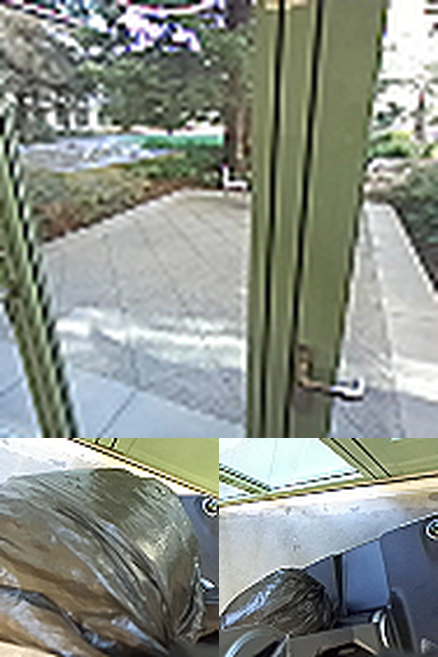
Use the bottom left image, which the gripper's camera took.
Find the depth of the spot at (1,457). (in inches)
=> 30.7 in.
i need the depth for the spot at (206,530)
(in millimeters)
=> 619 mm.
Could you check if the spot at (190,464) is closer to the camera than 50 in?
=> Yes.
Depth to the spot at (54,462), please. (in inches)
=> 32.9 in.
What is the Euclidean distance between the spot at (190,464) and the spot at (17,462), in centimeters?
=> 70.4 cm.
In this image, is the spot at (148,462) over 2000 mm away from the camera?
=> No.
